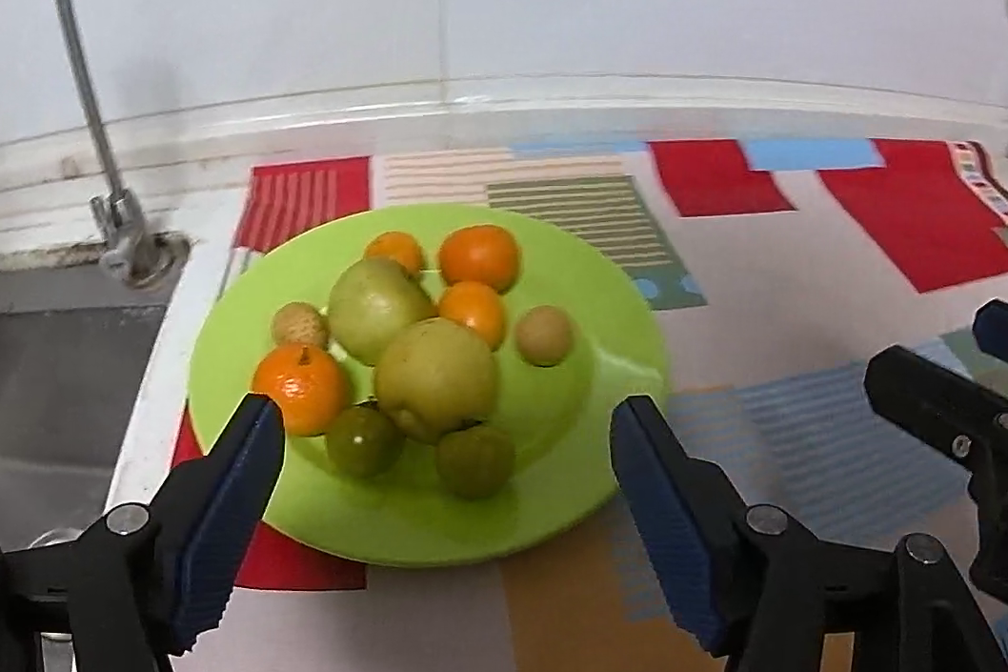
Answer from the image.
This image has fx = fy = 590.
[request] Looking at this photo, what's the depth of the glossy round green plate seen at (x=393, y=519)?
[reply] 202 mm
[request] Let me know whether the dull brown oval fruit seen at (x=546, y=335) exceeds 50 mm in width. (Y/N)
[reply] N
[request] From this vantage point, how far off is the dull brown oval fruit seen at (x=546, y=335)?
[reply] 266 mm
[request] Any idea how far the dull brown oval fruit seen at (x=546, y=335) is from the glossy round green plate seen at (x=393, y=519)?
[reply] 111 mm
